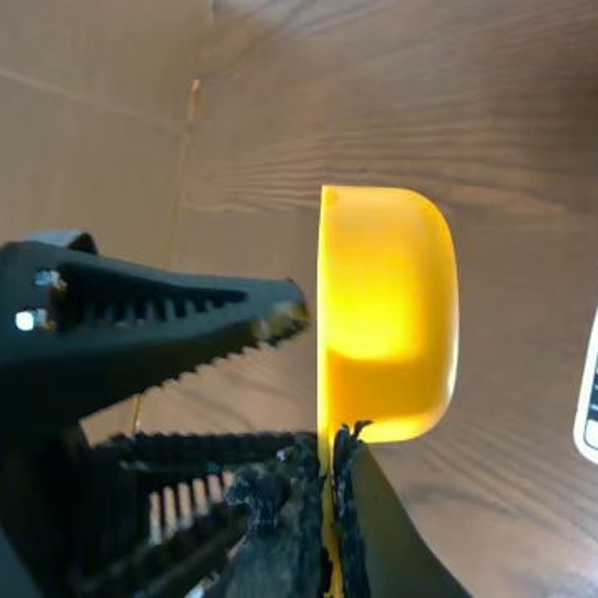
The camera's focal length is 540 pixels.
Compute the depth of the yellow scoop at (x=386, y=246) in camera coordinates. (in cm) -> The depth is 10.9 cm.
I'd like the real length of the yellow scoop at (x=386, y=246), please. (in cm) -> 5.2 cm, roughly.
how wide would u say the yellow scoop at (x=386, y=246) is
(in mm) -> Approximately 29 mm.
